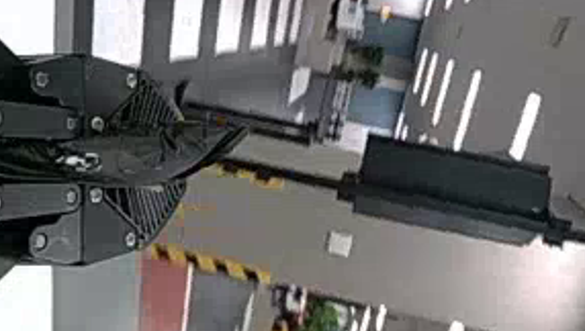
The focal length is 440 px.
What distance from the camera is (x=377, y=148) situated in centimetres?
166.4

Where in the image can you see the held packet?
(93, 156)

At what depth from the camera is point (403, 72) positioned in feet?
39.323

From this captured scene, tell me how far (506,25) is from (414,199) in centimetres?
458.4

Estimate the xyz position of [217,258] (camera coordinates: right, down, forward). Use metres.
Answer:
(-0.433, 0.547, 2.650)

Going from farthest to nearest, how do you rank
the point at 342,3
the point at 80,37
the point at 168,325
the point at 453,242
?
the point at 342,3 > the point at 168,325 > the point at 453,242 > the point at 80,37

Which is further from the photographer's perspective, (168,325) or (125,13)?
(168,325)

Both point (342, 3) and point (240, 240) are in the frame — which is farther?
point (342, 3)

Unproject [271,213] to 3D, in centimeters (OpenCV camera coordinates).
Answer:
(-11.5, 26.9, 250.2)

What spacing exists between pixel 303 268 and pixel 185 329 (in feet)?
7.198

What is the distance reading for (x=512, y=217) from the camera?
1536 mm

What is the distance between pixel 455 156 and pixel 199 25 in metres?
1.886

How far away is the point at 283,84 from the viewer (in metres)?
5.995

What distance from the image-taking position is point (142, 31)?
2165mm

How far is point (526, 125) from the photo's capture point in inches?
155.85

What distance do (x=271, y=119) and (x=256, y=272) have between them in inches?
36.73

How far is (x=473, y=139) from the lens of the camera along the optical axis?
18.524 ft

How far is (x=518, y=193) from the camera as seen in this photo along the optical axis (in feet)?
5.169
